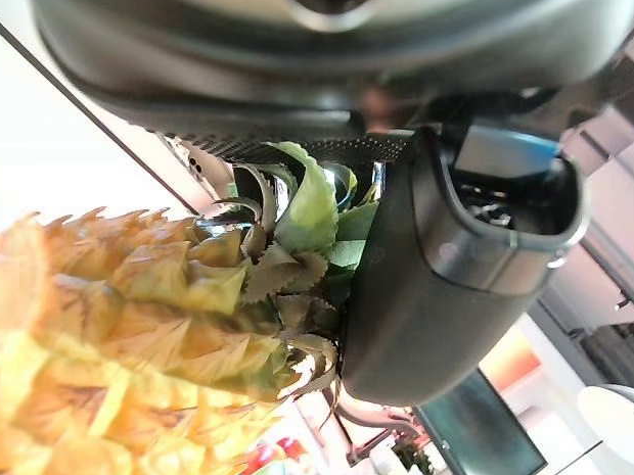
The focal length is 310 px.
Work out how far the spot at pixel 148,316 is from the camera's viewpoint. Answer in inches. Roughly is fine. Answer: It's 3 inches away.
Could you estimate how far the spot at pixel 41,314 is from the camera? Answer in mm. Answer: It's about 75 millimeters away.
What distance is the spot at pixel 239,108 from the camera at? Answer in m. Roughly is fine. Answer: 0.06 meters or so.
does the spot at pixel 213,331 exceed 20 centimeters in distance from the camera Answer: No
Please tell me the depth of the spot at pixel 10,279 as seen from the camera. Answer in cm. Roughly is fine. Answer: Estimated at 8 centimeters.
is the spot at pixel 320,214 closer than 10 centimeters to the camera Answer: Yes
